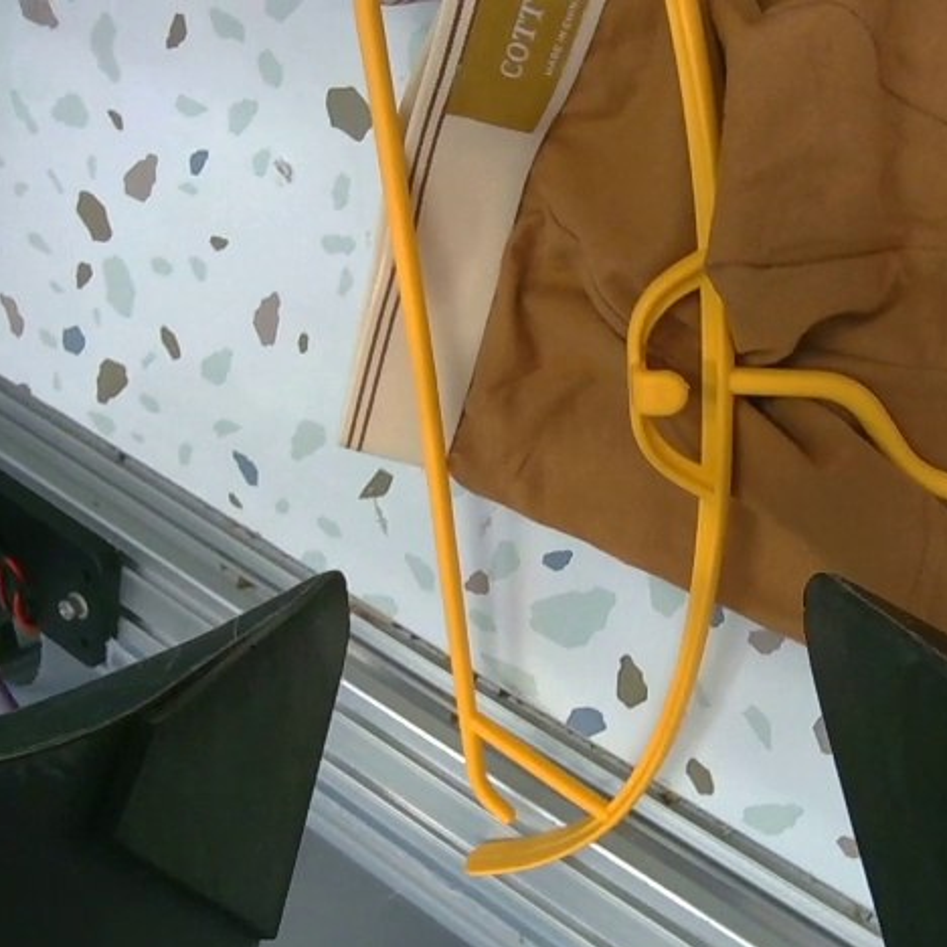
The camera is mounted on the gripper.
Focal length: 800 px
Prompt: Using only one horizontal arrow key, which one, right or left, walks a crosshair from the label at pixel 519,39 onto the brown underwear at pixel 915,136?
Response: Right

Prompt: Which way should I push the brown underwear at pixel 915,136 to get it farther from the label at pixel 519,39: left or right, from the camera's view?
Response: Right

